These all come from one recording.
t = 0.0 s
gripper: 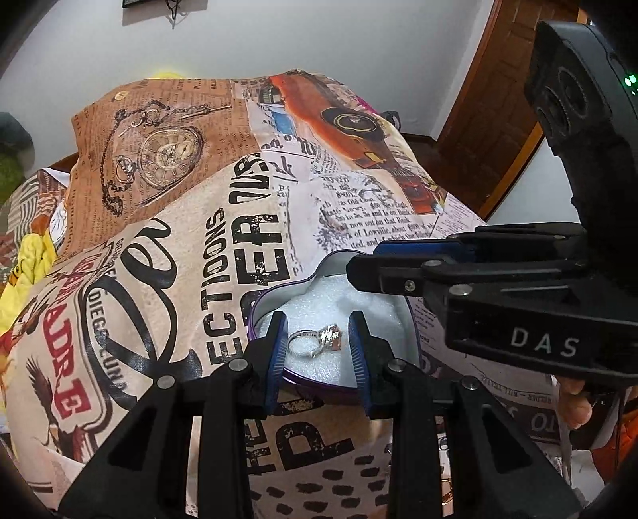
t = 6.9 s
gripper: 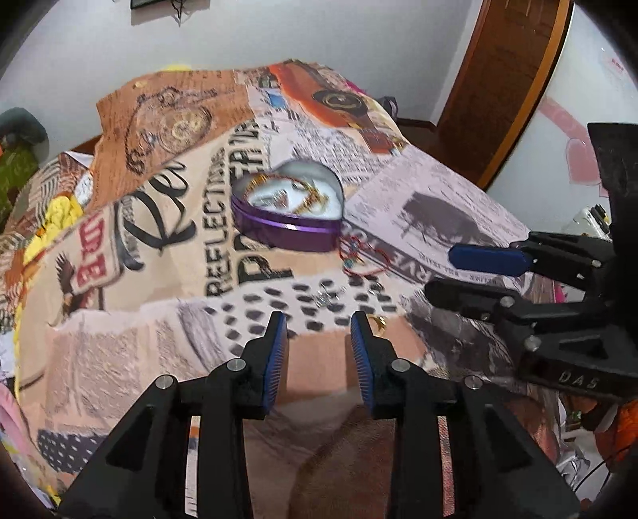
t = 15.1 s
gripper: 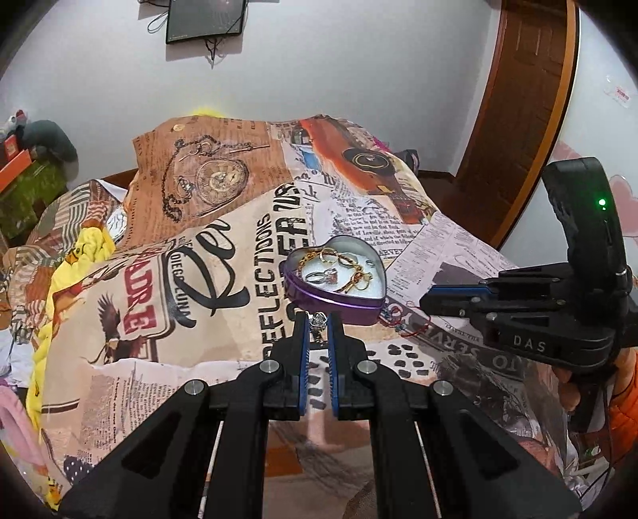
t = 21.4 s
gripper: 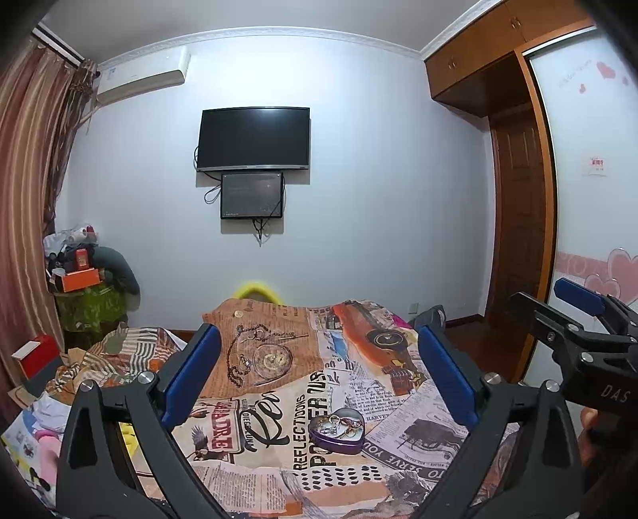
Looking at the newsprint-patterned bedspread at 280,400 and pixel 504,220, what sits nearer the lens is the newsprint-patterned bedspread at 280,400.
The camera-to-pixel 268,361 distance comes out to 0.71 meters.
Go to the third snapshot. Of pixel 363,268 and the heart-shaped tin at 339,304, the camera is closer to the heart-shaped tin at 339,304.
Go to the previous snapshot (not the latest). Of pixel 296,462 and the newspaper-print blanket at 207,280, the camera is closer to pixel 296,462.
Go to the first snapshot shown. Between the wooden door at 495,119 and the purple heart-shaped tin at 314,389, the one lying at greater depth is the wooden door.
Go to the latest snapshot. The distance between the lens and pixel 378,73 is 1.53 meters.
